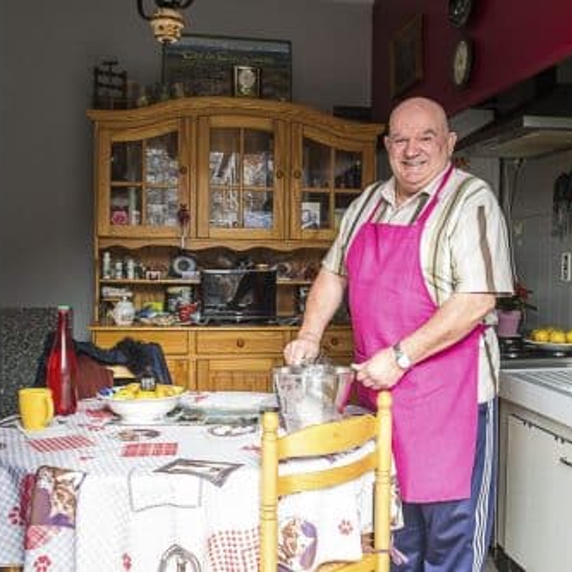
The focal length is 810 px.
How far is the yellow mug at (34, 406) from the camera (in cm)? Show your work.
Edge pixels: (36, 387), (36, 430)
True span ≈ 10.3 cm
Span in pixels = 430 - 387 = 43 px
Distance = focal length * true span / span in pixels = 810 * 10.3 / 43 = 194.0 cm
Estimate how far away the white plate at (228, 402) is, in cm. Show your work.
Edge pixels: (180, 400), (277, 403)
True span ≈ 26.4 cm
Span in pixels = sqrt((277 - 180)^2 + (403 - 400)^2) = 97 px
Distance = focal length * true span / span in pixels = 810 * 26.4 / 97 = 220.5 cm
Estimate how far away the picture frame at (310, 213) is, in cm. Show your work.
Edge pixels: (310, 201), (310, 229)
True span ≈ 14.9 cm
Span in pixels = 229 - 201 = 28 px
Distance = focal length * true span / span in pixels = 810 * 14.9 / 28 = 431.0 cm
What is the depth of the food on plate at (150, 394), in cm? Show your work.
Edge pixels: (113, 391), (184, 391)
True span ≈ 18.3 cm
Span in pixels = 184 - 113 = 71 px
Distance = focal length * true span / span in pixels = 810 * 18.3 / 71 = 208.8 cm
